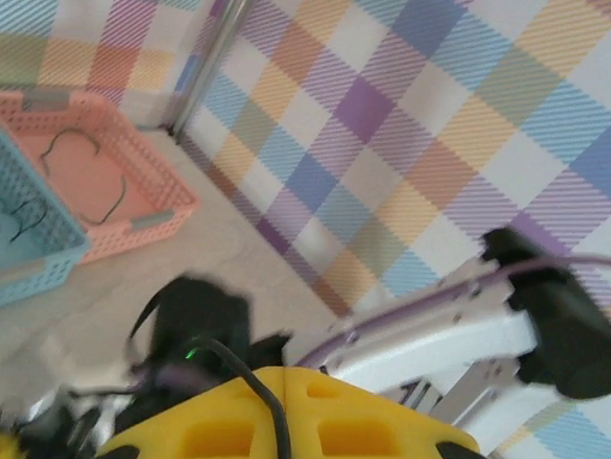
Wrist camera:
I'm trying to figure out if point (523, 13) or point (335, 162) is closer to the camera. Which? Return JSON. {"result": "point (523, 13)"}
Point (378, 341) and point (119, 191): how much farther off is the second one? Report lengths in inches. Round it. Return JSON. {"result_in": 16}
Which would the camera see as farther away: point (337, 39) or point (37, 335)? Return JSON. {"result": "point (337, 39)"}
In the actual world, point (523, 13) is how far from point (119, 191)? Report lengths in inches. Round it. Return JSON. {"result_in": 27}
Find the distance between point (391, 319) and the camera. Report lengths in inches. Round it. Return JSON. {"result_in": 14}
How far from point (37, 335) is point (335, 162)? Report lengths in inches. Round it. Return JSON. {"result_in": 22}
